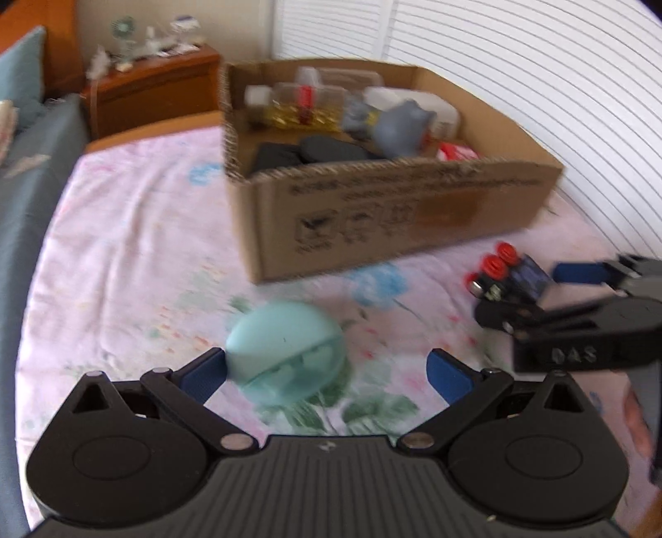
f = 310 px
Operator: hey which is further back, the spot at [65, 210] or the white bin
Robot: not in view
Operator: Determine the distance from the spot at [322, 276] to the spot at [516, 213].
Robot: ~161 mm
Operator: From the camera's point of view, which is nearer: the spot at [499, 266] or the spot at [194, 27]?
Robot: the spot at [499, 266]
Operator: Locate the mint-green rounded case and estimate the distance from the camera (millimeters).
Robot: [286, 352], 134 mm
